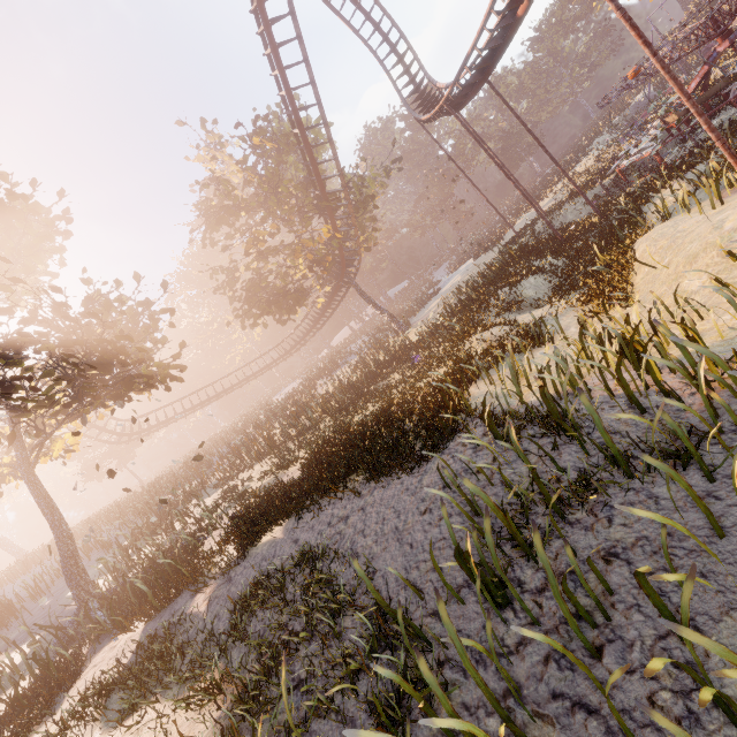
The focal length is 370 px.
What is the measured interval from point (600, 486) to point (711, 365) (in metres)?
1.96

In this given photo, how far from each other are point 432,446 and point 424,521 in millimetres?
1986

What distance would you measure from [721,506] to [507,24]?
18.0m

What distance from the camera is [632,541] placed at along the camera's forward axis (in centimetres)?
339

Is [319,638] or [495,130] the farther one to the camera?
[495,130]

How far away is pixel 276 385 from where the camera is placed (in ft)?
199

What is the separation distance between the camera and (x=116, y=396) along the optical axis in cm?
1437

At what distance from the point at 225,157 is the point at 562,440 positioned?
3236cm

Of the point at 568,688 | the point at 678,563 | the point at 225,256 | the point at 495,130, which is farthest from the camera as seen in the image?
the point at 495,130

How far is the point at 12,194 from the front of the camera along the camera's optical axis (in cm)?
1211

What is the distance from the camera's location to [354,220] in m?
24.6

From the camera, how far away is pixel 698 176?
12.8 metres

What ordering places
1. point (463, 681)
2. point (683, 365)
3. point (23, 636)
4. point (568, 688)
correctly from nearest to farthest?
point (568, 688)
point (463, 681)
point (683, 365)
point (23, 636)

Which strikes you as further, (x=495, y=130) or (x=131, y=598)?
(x=495, y=130)

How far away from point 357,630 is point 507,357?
18.1 feet

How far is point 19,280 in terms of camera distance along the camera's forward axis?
9547 mm

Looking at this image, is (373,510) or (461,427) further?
(461,427)

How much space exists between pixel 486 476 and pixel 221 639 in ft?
17.1

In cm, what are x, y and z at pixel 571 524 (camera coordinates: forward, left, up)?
(400, -221, -169)

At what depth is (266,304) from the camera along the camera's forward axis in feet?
86.3

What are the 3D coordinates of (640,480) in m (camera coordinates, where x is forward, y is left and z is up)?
(3.79, -2.80, -1.16)

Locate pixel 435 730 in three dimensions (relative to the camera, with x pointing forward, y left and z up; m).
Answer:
(3.09, -0.56, -3.04)

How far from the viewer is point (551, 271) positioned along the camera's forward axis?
17031 millimetres
